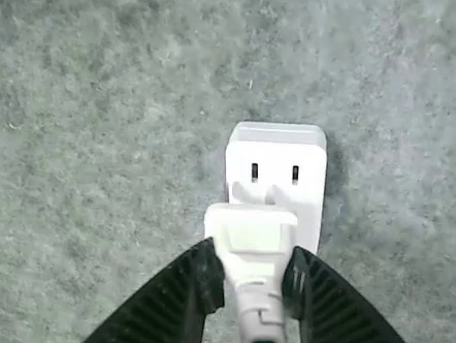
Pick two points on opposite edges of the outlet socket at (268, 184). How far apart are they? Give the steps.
Physical size: about 3.0 cm
Endpoints: (226, 180), (324, 190)
Apparent size = sqrt((324 - 226)^2 + (190 - 180)^2) = 99 px
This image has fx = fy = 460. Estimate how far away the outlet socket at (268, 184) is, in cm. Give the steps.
Depth = focal length * physical size / apparent size = 460 * 3.0 / 99 = 13.9 cm
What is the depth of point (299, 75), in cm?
14.6
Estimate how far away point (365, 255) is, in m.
0.176
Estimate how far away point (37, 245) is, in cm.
18.5
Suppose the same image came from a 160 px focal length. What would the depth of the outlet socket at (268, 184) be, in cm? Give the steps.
Depth = focal length * physical size / apparent size = 160 * 3.0 / 99 = 4.8 cm
